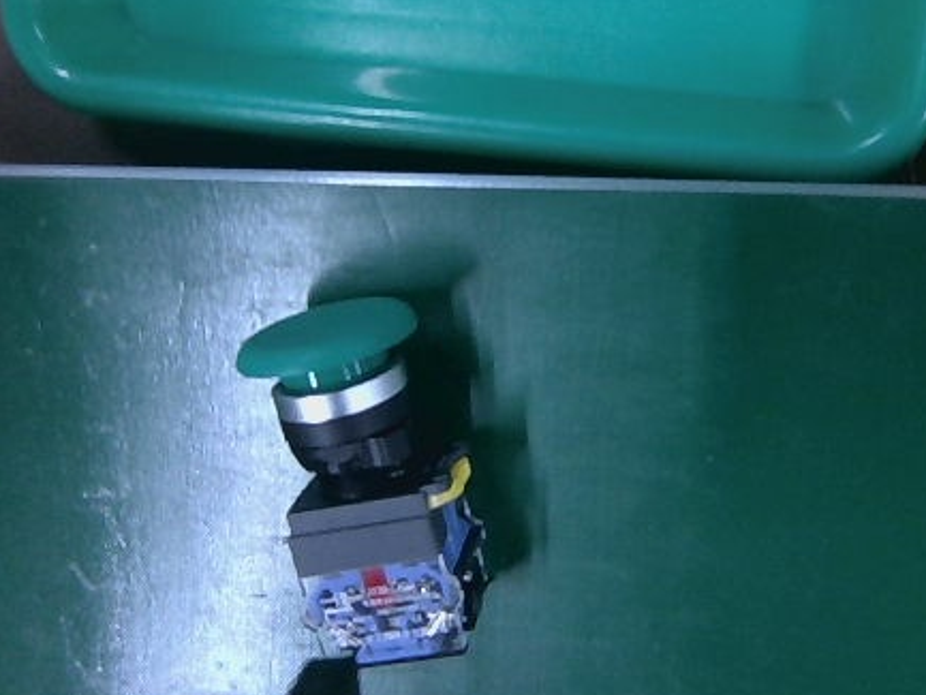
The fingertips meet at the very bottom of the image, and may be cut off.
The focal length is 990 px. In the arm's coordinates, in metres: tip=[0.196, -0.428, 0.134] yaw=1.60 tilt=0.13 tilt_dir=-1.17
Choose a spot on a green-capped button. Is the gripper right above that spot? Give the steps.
Green-capped button: pixel (330, 347)
Where the gripper would land: (674, 516)
Error right in the picture ≈ -0.067 m
Error up in the picture ≈ 0.046 m
Picture right, in the arm's axes = (cos(yaw), sin(yaw)) = (cos(1.60), sin(1.60)) = (-0.029, 1.000)
Picture up, in the arm's axes = (-sin(yaw), cos(yaw)) = (-1.000, -0.029)
Move = error right × picture right + error up × picture up = -0.067 × (-0.029, 1.000) + 0.046 × (-1.000, -0.029) = (-0.044, -0.068) m
Target = tip + move = (0.196, -0.428) + (-0.044, -0.068) = (0.152, -0.496) m
Length of the move = √((-0.044)² + (-0.068)²) = 0.081 m
Lined up (within 0.02 m)? 0.081 ≥ 0.02, so no
